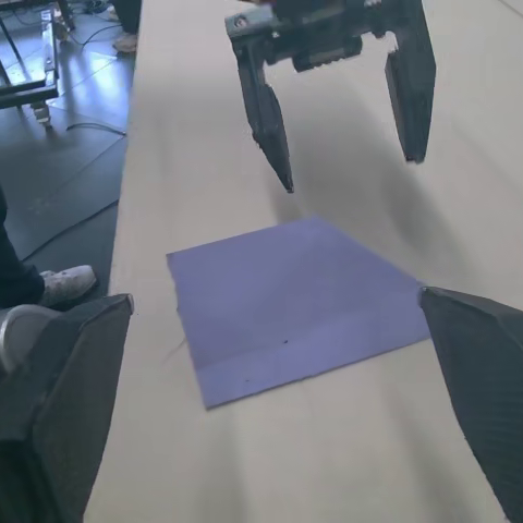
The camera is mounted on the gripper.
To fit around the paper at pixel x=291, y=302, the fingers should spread 112 mm.
